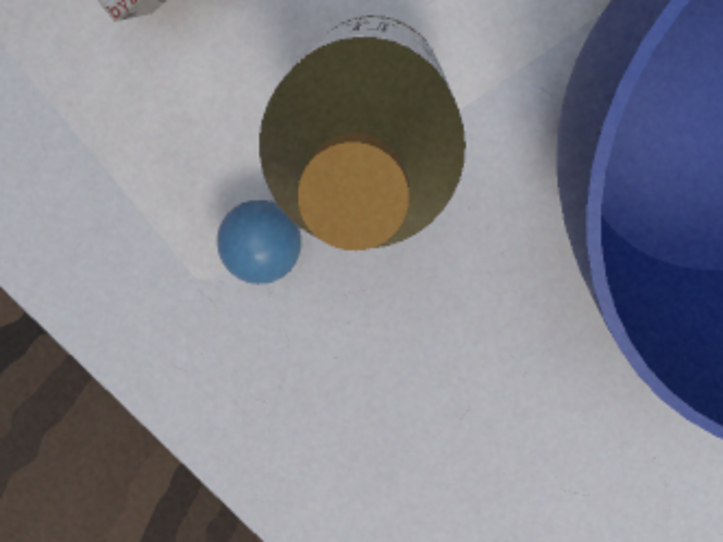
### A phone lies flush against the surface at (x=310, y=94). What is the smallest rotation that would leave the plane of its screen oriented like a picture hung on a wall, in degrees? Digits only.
29

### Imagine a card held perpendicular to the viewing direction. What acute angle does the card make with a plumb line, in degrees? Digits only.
70

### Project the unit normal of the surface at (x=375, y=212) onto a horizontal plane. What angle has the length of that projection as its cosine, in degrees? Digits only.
90

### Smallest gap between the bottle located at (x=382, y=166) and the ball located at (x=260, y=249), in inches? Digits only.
1.4

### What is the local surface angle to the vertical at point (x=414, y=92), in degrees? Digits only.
29

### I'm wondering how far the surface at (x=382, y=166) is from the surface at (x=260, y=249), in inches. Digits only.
7.2

